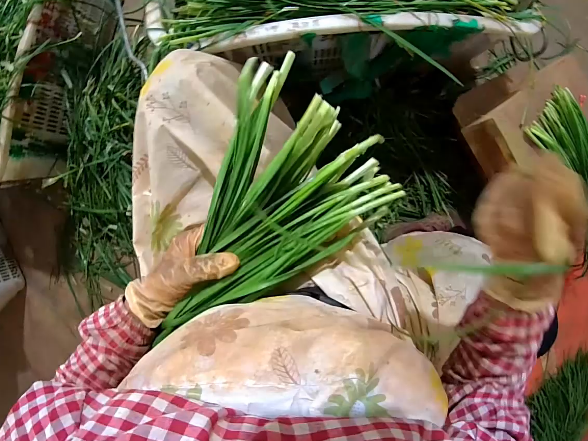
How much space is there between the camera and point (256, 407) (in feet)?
0.561

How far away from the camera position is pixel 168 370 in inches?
7.79

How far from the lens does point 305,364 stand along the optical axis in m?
0.204

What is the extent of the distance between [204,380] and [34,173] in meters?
0.671

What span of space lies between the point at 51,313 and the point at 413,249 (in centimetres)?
110.4

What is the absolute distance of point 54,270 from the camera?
783 millimetres

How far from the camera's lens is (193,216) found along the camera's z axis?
361 millimetres

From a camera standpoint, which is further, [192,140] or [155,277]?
[192,140]

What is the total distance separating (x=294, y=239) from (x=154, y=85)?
0.228 meters

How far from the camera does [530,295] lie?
195 mm

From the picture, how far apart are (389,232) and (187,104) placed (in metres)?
0.531

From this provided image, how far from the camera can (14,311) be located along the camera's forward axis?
2.480 ft

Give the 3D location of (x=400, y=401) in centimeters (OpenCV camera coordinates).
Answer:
(8.3, 13.3, 20.0)

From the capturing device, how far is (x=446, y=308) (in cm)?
41.6

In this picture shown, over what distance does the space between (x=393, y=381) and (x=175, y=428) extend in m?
0.158

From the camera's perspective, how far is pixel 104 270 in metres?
0.775

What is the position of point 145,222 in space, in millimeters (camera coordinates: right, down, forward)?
(-183, 2, 364)

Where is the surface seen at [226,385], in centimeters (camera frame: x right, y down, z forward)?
(-4.2, 10.7, 18.4)

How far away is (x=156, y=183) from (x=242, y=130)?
13.1 centimetres
